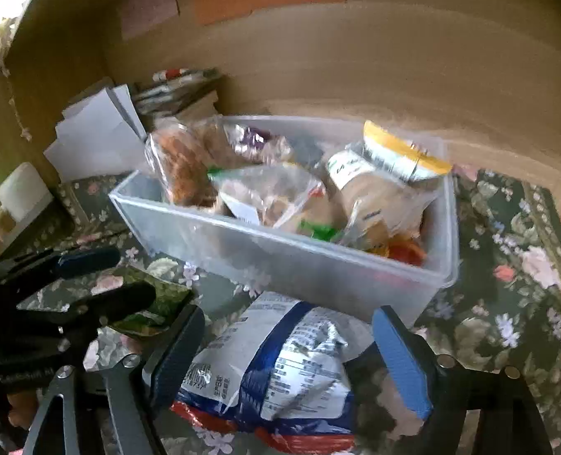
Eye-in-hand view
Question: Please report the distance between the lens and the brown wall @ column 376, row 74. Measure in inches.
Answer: Roughly 9.7 inches from the viewpoint.

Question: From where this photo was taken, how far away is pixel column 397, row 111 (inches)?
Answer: Close to 10.5 inches.

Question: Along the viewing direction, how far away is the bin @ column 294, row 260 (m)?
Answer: The camera is 0.129 meters from the bin @ column 294, row 260.

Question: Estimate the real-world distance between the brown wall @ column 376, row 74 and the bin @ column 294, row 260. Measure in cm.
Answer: It's about 25.2 centimeters.

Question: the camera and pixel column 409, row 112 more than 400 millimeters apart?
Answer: Nope

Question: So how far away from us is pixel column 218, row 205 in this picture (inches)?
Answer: That's 6.9 inches.

